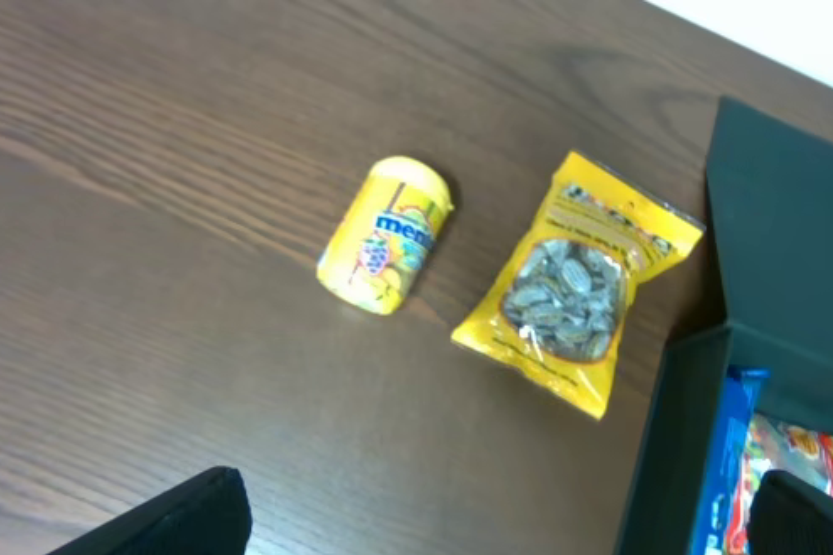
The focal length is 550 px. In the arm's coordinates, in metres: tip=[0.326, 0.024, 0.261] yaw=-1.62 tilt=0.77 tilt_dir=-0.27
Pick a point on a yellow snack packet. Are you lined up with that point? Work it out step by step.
Yellow snack packet: at (609, 237)
Where the gripper would land if it went straight down: (403, 476)
Gap right in the image: about 0.128 m
Gap up in the image: about 0.160 m
Image right, in the arm's axes = (cos(yaw), sin(yaw)) = (cos(-1.62), sin(-1.62)) = (-0.049, -0.999)
Image up, in the arm's axes = (-sin(yaw), cos(yaw)) = (0.999, -0.049)
Move = gap right * image right + gap up * image up = 0.128 * (-0.049, -0.999) + 0.160 * (0.999, -0.049) = (0.154, -0.136) m
New position = tip + move = (0.326, 0.024) + (0.154, -0.136) = (0.480, -0.112) m
Distance to move = sqrt(0.154^2 + (-0.136)^2) = 0.205 m
Lined up (within 0.02 m)? 0.205 >= 0.02, so no
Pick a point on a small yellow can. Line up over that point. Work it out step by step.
Small yellow can: at (380, 245)
Where the gripper would land if it went straight down: (403, 476)
Gap right in the image: about -0.025 m
Gap up in the image: about 0.132 m
Image right, in the arm's axes = (cos(yaw), sin(yaw)) = (cos(-1.62), sin(-1.62)) = (-0.049, -0.999)
Image up, in the arm's axes = (-sin(yaw), cos(yaw)) = (0.999, -0.049)
Move = gap right * image right + gap up * image up = -0.025 * (-0.049, -0.999) + 0.132 * (0.999, -0.049) = (0.133, 0.019) m
New position = tip + move = (0.326, 0.024) + (0.133, 0.019) = (0.459, 0.043) m
Distance to move = sqrt(0.133^2 + 0.019^2) = 0.134 m
Lined up to begin with (within 0.02 m)? 0.134 >= 0.02, so no
